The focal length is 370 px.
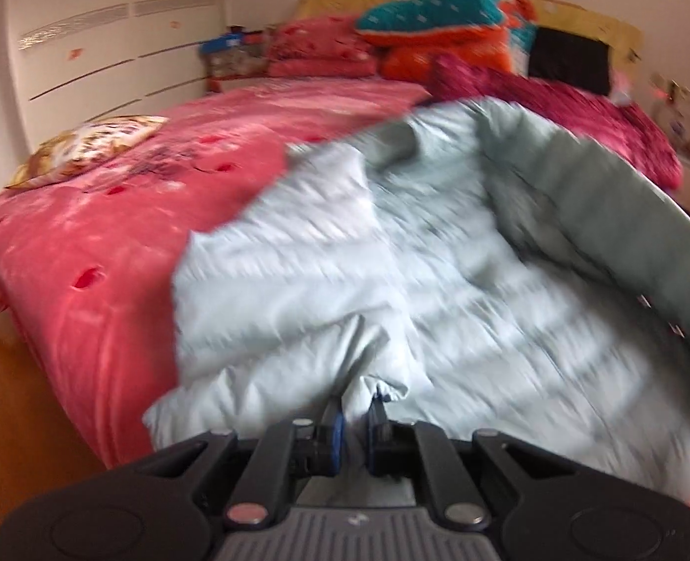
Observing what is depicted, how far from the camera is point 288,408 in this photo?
13.6 centimetres

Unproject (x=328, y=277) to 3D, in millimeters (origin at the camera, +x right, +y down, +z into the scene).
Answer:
(-9, -2, 208)

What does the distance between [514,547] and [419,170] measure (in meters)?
0.355

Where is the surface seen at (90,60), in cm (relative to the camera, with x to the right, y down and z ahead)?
(-153.0, -137.6, 153.7)

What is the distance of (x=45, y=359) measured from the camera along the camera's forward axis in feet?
0.928

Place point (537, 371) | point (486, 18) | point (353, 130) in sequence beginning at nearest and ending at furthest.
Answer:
point (537, 371) < point (353, 130) < point (486, 18)

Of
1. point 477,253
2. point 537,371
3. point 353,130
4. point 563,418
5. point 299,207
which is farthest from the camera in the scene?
point 353,130

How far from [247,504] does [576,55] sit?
1.664m

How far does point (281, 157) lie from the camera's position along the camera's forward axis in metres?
0.587

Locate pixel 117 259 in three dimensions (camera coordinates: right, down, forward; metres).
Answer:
(-0.255, -0.029, 0.360)

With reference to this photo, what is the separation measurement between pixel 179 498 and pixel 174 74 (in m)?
2.794

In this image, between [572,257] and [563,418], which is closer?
[563,418]

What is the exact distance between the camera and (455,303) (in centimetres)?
26.4

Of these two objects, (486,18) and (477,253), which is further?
(486,18)

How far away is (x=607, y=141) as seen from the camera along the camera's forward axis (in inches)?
18.07

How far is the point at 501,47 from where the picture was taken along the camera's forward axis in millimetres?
1067

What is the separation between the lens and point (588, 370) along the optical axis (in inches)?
8.43

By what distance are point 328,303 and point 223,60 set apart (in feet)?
8.588

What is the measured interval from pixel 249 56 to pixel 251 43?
20.9 cm

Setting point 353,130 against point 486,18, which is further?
point 486,18

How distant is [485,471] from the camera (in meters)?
0.075

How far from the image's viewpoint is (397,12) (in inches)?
46.56

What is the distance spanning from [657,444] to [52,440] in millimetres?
1101
